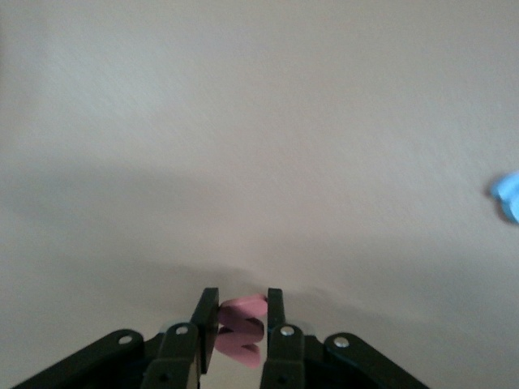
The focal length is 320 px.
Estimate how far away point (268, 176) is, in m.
0.193
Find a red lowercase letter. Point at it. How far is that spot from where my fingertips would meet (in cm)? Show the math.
Where the fingertips would meet: pixel (242, 316), depth ≈ 16.4 cm
Red lowercase letter: pixel (242, 332), depth ≈ 15.4 cm
Ahead = object depth - fingertip depth = 15.4 - 16.4 = -1.0 cm
Right of the fingertips ≈ 0.0 cm
Down from the fingertips ≈ 0.4 cm
Straight-line distance = sqrt(ahead^2 + right^2 + down^2) = sqrt((-1.0)^2 + 0.0^2 + 0.4^2) = 1.1 cm
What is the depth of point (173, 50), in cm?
19.1
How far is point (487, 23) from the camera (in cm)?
18.0
